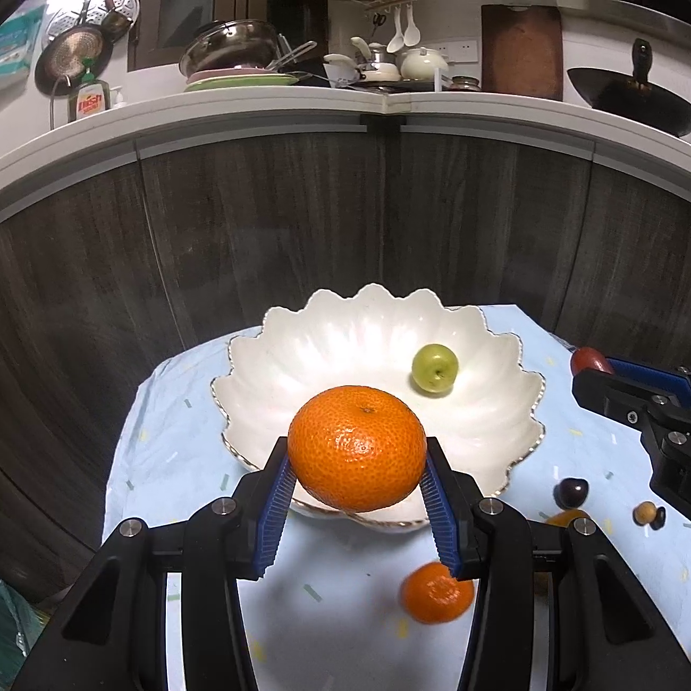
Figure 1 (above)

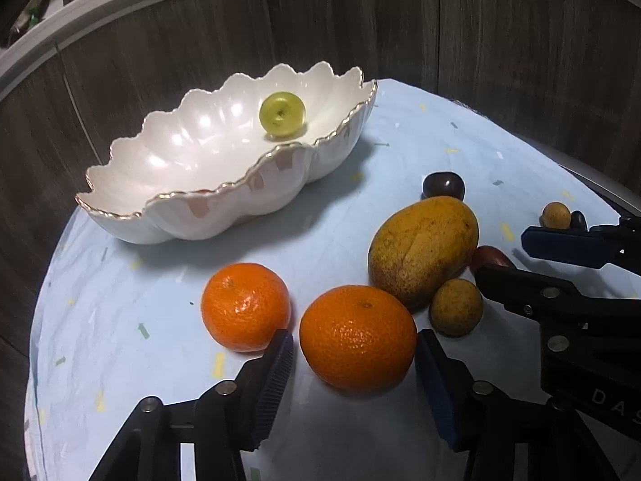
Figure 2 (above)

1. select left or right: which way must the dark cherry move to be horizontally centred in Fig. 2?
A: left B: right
A: left
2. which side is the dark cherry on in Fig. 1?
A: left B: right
B: right
